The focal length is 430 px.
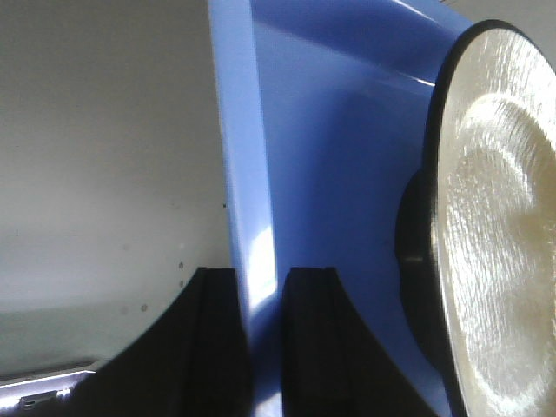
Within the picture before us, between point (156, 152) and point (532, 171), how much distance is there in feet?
3.430

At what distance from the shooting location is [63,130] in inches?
40.97

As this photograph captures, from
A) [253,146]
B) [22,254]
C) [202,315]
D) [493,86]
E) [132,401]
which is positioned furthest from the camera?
[22,254]

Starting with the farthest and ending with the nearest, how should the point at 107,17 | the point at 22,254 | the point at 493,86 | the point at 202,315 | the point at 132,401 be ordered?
the point at 107,17
the point at 22,254
the point at 493,86
the point at 202,315
the point at 132,401

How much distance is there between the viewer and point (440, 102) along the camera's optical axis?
0.512 ft

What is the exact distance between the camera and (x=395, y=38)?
0.227 m

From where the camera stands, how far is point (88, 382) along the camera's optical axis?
7.2cm

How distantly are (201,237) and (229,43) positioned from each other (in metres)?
1.146

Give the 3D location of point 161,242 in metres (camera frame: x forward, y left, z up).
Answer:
(1.165, 0.288, -0.144)

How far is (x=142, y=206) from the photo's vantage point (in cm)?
114.6

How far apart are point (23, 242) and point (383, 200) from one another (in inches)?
37.60

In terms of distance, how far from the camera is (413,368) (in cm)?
21.2

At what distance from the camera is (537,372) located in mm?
229

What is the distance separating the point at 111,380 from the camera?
0.215 feet

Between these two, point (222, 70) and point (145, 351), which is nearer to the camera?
point (145, 351)

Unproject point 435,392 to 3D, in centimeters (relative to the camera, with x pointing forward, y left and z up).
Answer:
(21.2, -8.3, -10.0)

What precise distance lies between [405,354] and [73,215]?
97.6cm

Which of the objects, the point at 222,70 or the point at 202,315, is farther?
the point at 222,70

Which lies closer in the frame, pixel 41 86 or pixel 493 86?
pixel 493 86

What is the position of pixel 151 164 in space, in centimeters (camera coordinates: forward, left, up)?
(117.4, 31.7, 6.9)

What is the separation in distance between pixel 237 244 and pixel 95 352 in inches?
42.44

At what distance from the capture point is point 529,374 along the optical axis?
223mm

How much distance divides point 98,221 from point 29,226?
0.150 meters
